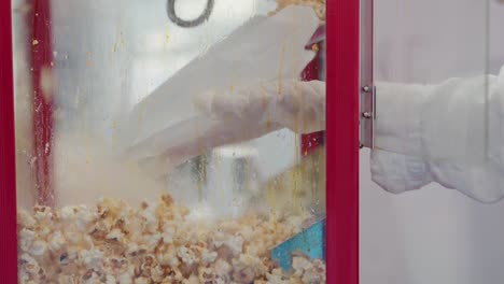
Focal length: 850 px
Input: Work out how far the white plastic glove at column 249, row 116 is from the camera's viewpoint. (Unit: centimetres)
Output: 117.4 cm
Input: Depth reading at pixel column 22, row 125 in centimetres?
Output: 115.9 cm
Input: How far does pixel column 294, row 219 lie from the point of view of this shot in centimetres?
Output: 117.1 cm
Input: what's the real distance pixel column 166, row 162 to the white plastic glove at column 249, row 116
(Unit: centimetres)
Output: 13.1 cm
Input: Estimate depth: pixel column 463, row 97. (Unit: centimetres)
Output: 118.9 cm
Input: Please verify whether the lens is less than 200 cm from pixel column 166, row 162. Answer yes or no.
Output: yes
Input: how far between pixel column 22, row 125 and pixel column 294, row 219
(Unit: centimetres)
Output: 39.3 cm
